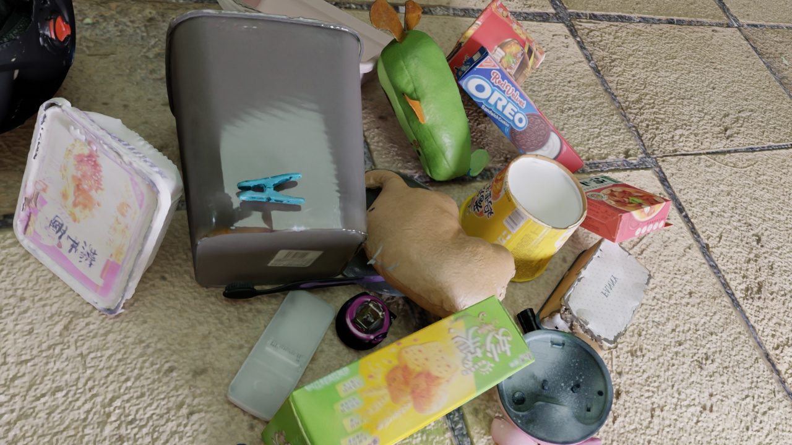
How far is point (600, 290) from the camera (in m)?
0.672
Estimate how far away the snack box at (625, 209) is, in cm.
76.6
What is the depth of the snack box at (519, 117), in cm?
77.3
